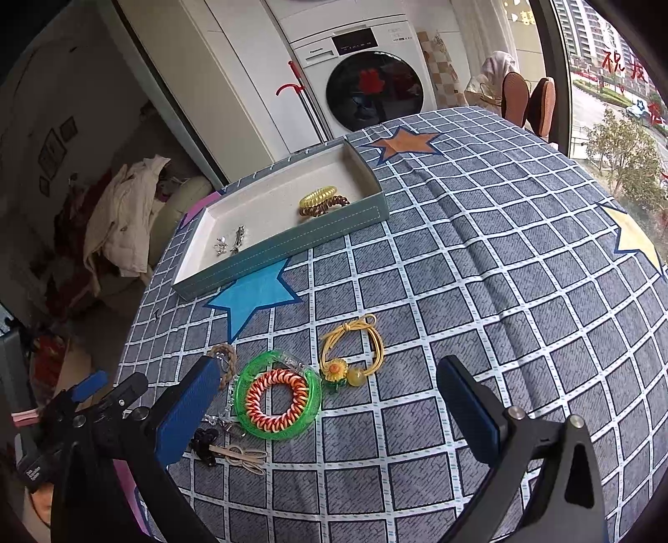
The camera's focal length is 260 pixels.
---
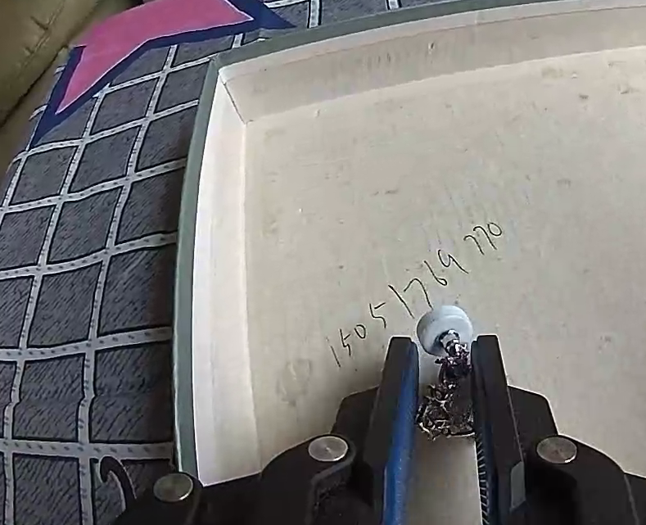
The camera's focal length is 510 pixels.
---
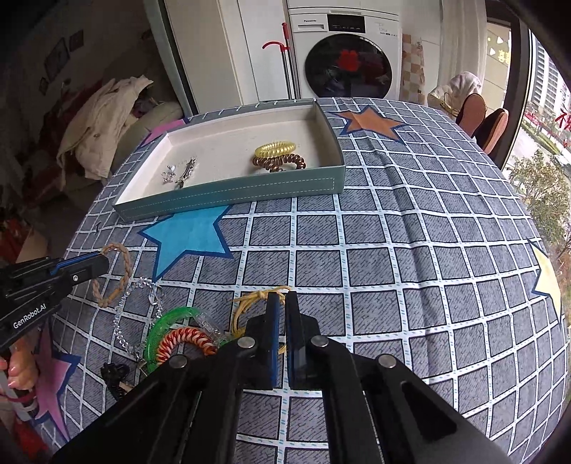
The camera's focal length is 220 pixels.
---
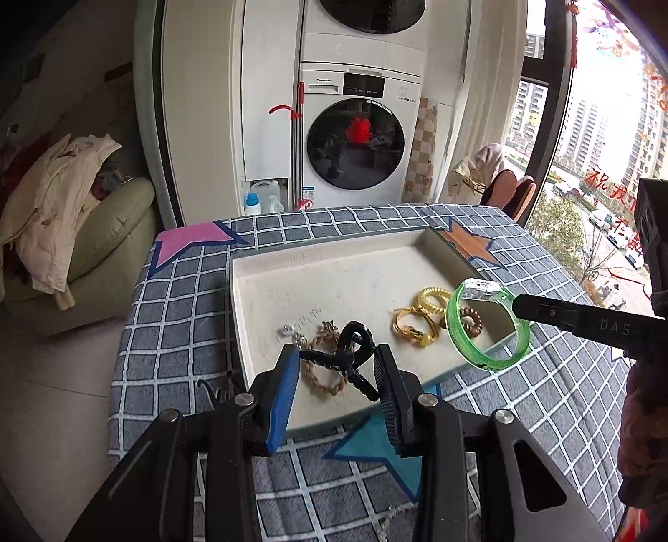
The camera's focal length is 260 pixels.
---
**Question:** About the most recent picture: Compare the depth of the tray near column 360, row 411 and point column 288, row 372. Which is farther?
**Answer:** The tray near column 360, row 411 is the farther one.

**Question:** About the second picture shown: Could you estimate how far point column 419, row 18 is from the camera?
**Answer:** Close to 6.8in.

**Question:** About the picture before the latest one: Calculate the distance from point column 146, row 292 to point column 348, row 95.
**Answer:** I'd say 52.4in.

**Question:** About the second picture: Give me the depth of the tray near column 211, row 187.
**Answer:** 6.3in, roughly.

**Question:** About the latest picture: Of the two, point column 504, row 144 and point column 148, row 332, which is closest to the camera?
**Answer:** That would be point column 148, row 332.

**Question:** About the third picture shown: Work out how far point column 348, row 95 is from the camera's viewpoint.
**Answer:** It's about 39.7in away.

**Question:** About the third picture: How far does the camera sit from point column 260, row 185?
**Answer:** That's 8.3in.

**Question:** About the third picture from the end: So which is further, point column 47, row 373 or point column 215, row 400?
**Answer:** That would be point column 47, row 373.

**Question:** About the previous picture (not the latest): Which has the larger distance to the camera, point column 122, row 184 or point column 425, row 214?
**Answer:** Point column 122, row 184 is the farther one.

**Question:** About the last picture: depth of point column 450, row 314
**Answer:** Roughly 6.5in.

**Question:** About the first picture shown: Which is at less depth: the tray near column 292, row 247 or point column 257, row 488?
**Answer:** Point column 257, row 488 is nearer the lens.

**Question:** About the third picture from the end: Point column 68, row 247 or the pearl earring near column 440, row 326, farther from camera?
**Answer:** Point column 68, row 247 is further.

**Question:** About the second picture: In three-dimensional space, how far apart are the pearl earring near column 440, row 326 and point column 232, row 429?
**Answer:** Approximately 2.4in.

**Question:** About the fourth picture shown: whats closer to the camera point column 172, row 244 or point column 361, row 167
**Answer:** That's point column 172, row 244.

